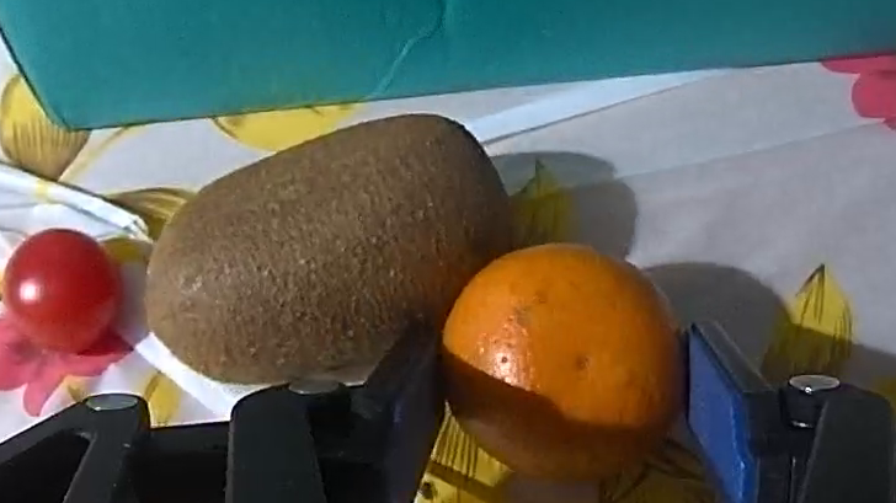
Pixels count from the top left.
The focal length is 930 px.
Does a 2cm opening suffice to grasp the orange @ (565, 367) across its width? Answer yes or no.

No

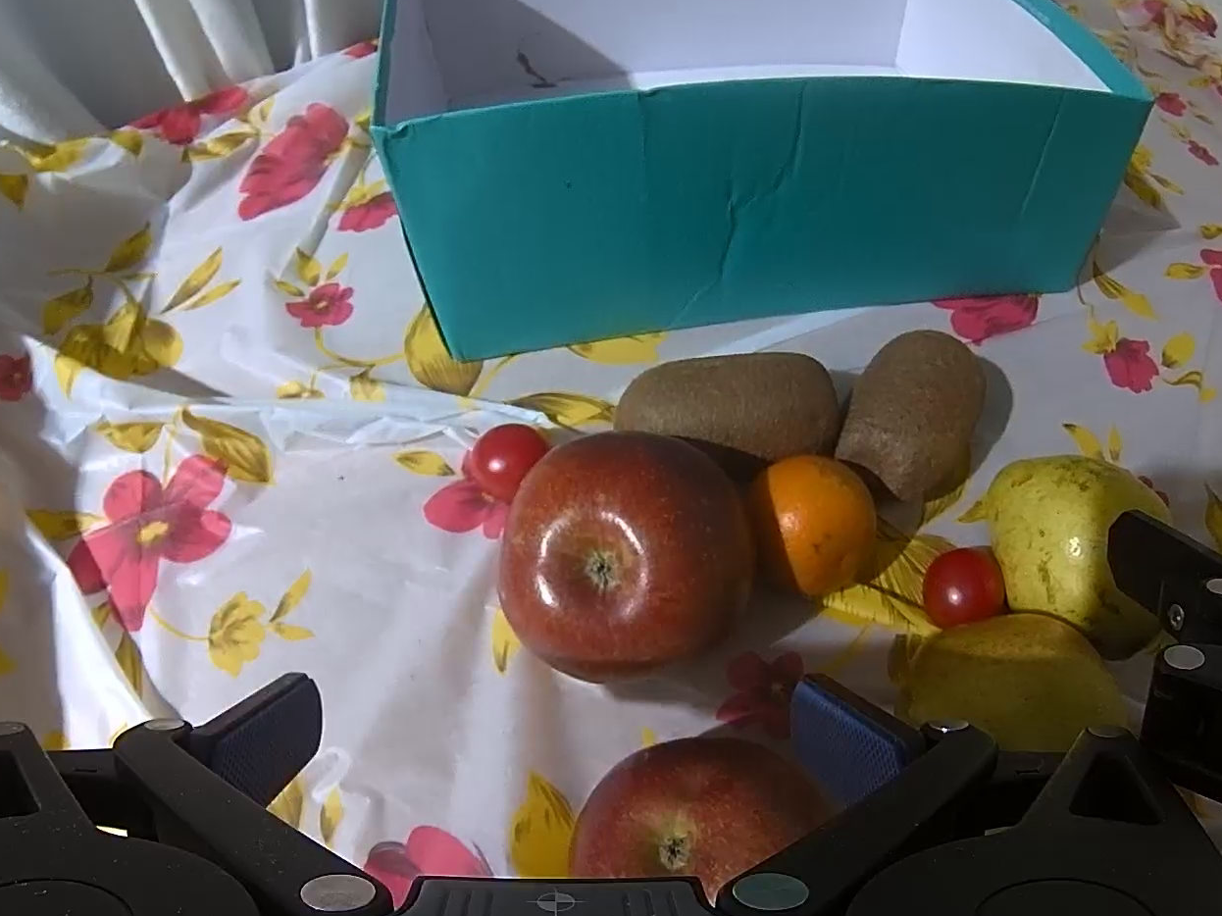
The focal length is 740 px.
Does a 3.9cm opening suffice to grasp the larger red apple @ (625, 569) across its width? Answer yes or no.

No

